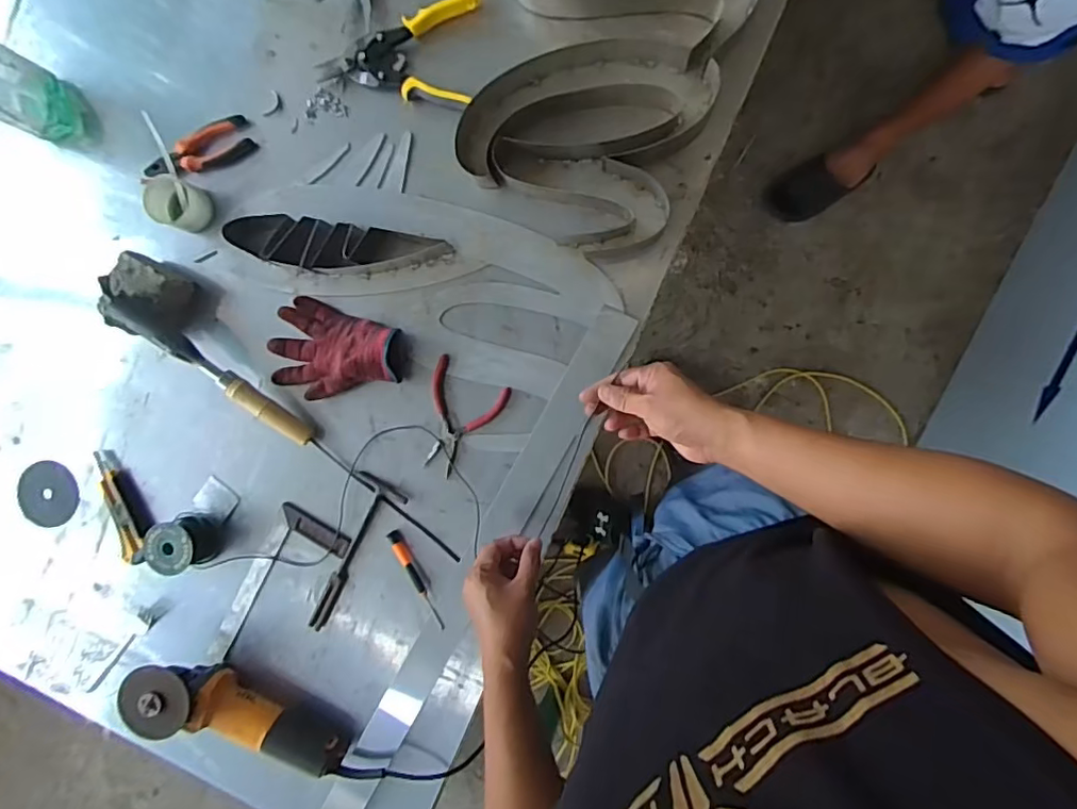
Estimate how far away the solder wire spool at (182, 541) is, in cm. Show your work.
Edge pixels: (143, 559), (222, 531)
Actual size parallel to the image plane: about 11.7 cm
Size in pixels = sqrt((222 - 143)^2 + (559 - 531)^2) = 84 px
Focal length: about 600 px
Distance from the camera = focal length * actual size / size in pixels = 600 * 11.7 / 84 = 83.6 cm
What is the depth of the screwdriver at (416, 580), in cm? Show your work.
Edge pixels: (391, 531), (443, 630)
Actual size parallel to the image plane: about 15.2 cm
Size in pixels = sqrt((443 - 391)^2 + (630 - 531)^2) = 112 px
Distance from the camera = focal length * actual size / size in pixels = 600 * 15.2 / 112 = 81.4 cm
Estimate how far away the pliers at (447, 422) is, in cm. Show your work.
Edge pixels: (443, 354), (448, 478)
Actual size parallel to the image plane: about 16.7 cm
Size in pixels = sqrt((448 - 443)^2 + (478 - 354)^2) = 124 px
Distance from the camera = focal length * actual size / size in pixels = 600 * 16.7 / 124 = 80.8 cm
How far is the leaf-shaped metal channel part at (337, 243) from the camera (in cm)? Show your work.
Edge pixels: (229, 221), (447, 255)
Actual size parallel to the image plane: about 29.4 cm
Size in pixels = sqrt((447 - 229)^2 + (255 - 221)^2) = 221 px
Distance from the camera = focal length * actual size / size in pixels = 600 * 29.4 / 221 = 79.8 cm
